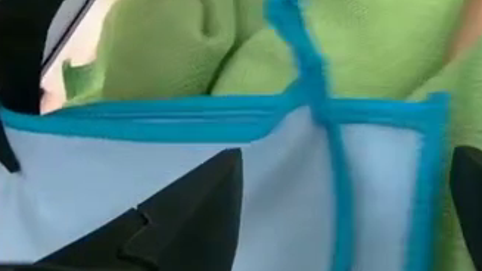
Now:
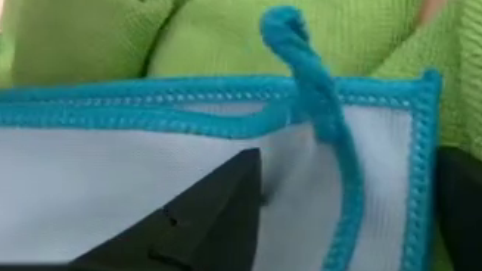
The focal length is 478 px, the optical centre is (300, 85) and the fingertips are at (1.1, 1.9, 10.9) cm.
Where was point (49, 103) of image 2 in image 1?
[124, 117]
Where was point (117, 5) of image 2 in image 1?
[187, 39]
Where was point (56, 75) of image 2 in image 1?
[136, 95]
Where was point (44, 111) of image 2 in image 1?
[119, 122]
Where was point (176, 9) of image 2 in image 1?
[238, 44]
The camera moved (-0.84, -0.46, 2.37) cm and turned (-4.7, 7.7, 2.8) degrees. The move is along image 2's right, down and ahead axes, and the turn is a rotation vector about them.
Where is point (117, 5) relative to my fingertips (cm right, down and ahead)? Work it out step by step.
Match in image 1: (187, 39)
Lens distortion: small
Corrected for the turn = (187, 39) rotated by (4.7, -7.7, -2.8) degrees = (112, 4)
Parallax in x = 112 − 117 = -5 px, too small to triangulate
Estimated depth ≈ 14.0 cm
Right of the camera = (x − centre x) × depth ÷ focal length = (117 − 300) × 14.0 ÷ 478 = -5.4 cm
Down from the camera = (y − centre y) × depth ÷ focal length = (5 − 85) × 14.0 ÷ 478 = -2.3 cm
Offset = (right, down, depth) − fingertips = (-5.4, -2.3, 14.0) − (1.1, 1.9, 10.9) = (-6.5, -4.2, 3.1) cm
Between the fingers? no
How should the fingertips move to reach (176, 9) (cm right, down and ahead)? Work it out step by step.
Match in image 1: (238, 44)
Lens distortion: small
Corrected for the turn = (238, 44) rotated by (4.7, -7.7, -2.8) degrees = (167, 7)
Parallax in x = 167 − 176 = -9 px, too small to triangulate
Estimated depth ≈ 15.4 cm
Right of the camera = (x − centre x) × depth ÷ focal length = (176 − 300) × 15.4 ÷ 478 = -4.0 cm
Down from the camera = (y − centre y) × depth ÷ focal length = (9 − 85) × 15.4 ÷ 478 = -2.4 cm
Offset = (right, down, depth) − fingertips = (-4.0, -2.4, 15.4) − (1.1, 1.9, 10.9) = (-5.1, -4.3, 4.5) cm
Between the fingers? no
